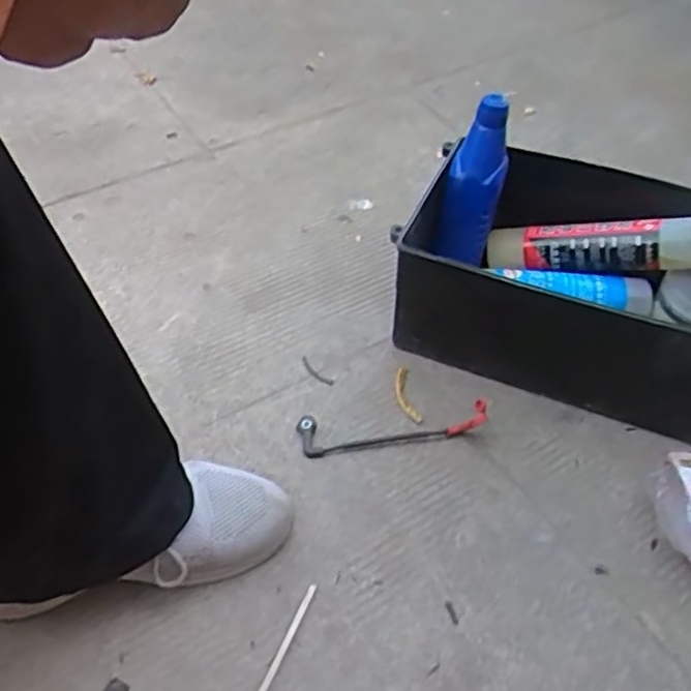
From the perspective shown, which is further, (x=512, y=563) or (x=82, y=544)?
(x=512, y=563)

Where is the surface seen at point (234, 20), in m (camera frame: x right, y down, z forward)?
(-0.192, -0.563, 1.189)

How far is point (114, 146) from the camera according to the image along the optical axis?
948mm

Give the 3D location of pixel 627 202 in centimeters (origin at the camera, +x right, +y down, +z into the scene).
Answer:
(29.7, -15.1, 72.3)

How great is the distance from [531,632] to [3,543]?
374mm

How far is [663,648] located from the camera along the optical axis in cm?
52.0

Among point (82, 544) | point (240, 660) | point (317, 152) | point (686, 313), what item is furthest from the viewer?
point (317, 152)

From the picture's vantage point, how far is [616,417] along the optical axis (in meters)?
0.655

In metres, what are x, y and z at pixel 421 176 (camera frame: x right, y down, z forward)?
(0.098, -0.218, 0.886)

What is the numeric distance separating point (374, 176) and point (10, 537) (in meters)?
0.646

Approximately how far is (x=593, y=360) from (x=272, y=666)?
1.221 feet

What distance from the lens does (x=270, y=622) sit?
52.2cm

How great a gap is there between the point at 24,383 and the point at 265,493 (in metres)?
0.245

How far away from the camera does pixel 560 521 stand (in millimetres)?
591

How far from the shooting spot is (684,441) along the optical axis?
64.2 centimetres

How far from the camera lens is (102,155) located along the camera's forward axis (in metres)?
0.928

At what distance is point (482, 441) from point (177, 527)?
285 millimetres

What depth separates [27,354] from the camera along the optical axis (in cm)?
34.2

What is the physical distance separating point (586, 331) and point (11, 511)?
1.505 feet

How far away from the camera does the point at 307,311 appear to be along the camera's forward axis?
0.738m

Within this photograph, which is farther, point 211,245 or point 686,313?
point 211,245

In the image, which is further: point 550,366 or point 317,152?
point 317,152

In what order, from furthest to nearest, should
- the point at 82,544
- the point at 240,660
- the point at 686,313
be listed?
the point at 686,313
the point at 240,660
the point at 82,544
